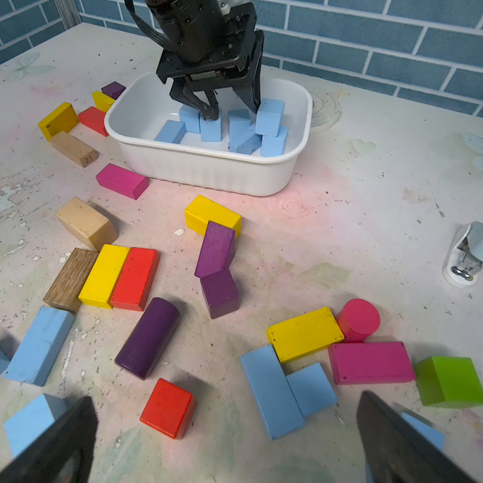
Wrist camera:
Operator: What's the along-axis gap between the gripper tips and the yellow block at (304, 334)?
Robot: 0.120m
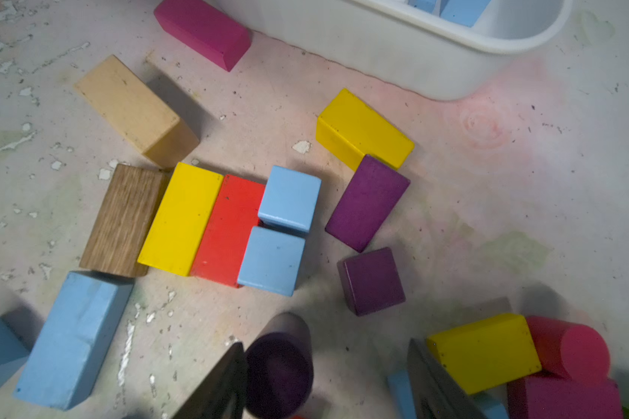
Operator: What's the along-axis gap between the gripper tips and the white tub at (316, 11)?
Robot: 0.125m
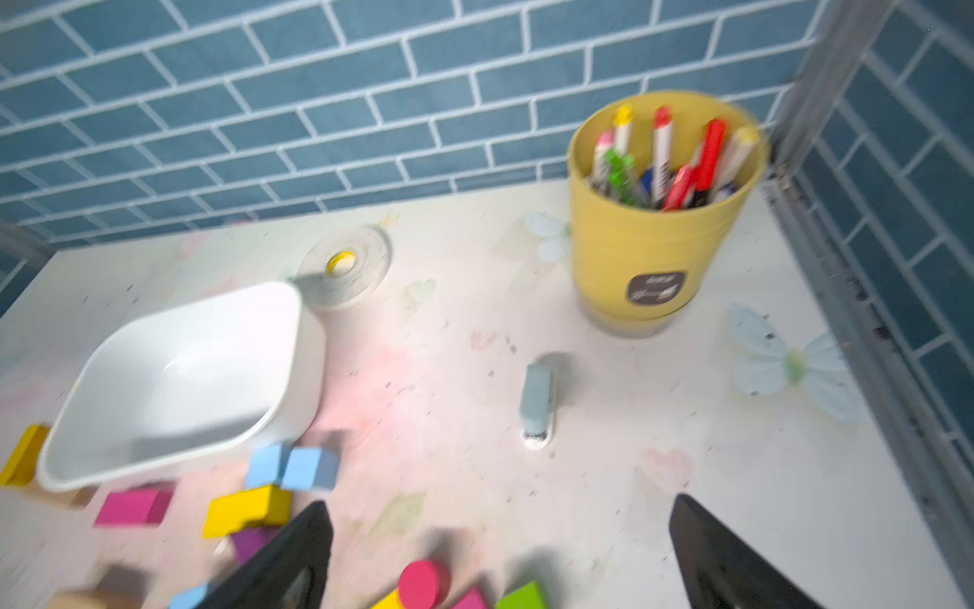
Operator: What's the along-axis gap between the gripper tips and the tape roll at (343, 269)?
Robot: 0.368m
